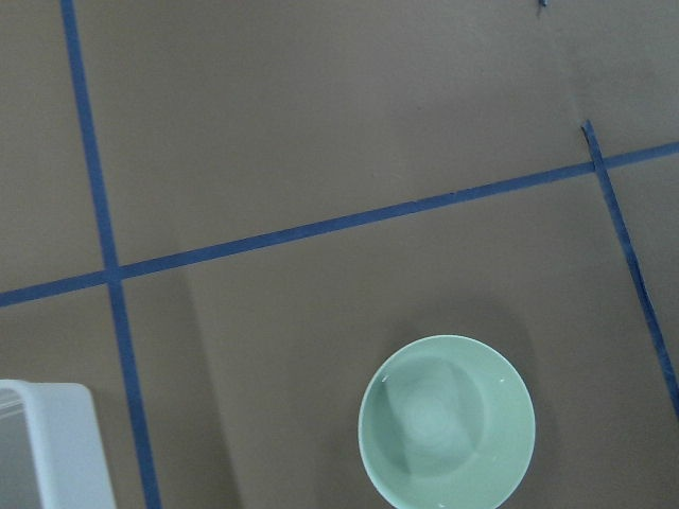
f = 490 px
What's the range from the camera to the spot at [644, 105] in m? Number only. 0.434
Find the depth of the spot at [131, 222]. Give it in m. Number only. 0.361
depth of the spot at [467, 190]
Give it in m. Number only. 0.399
i need the depth for the spot at [282, 45]
Give it in m. Number only. 0.400
Estimate the distance from the camera to the spot at [191, 230]. Give it in m. Number only. 0.366
Is the spot at [524, 268] less than 0.83 metres away from where the picture was taken? Answer yes or no. Yes
Give the depth of the spot at [546, 132] relative to the camera. Give it in m. Number only. 0.417
